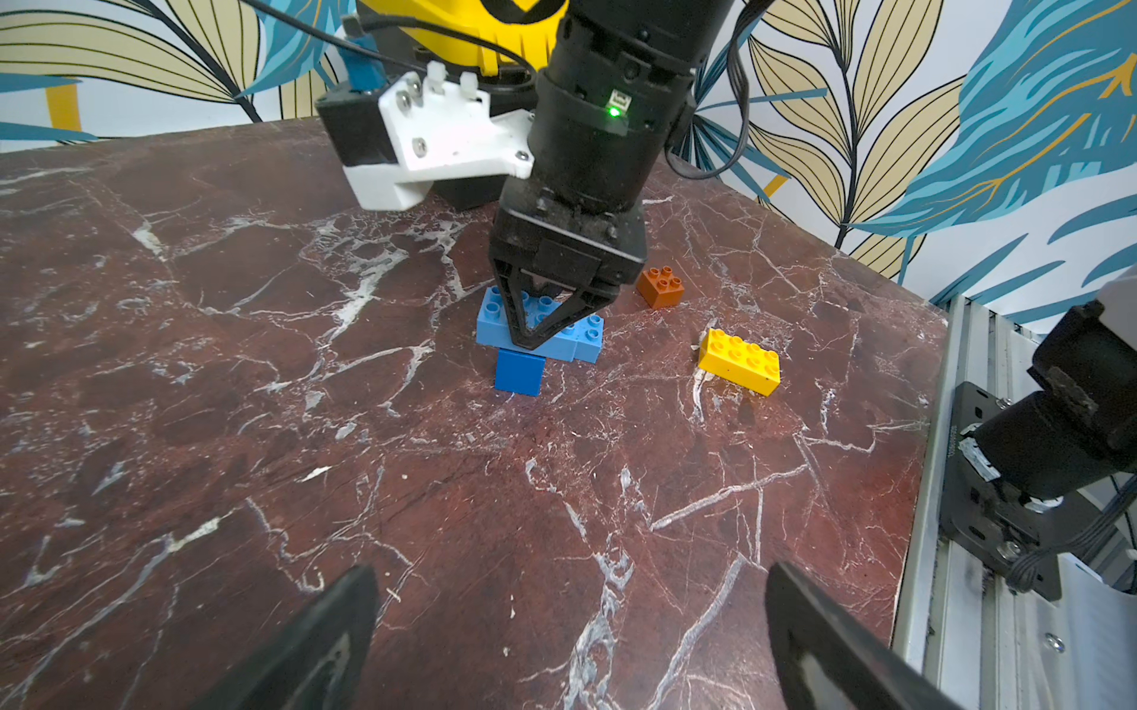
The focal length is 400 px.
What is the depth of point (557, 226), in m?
0.158
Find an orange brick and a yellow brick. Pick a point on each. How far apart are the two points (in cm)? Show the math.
Orange brick: at (661, 287), depth ≈ 37.7 cm
Yellow brick: at (732, 358), depth ≈ 33.5 cm
Difference in the image plane ≈ 8.0 cm
Depth difference = 37.7 - 33.5 = 4.2 cm
Straight-line distance = sqrt(difference in the image plane^2 + depth difference^2) = sqrt(8.0^2 + 4.2^2) = 9.0 cm
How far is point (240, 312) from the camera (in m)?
0.283
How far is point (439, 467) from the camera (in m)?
0.243
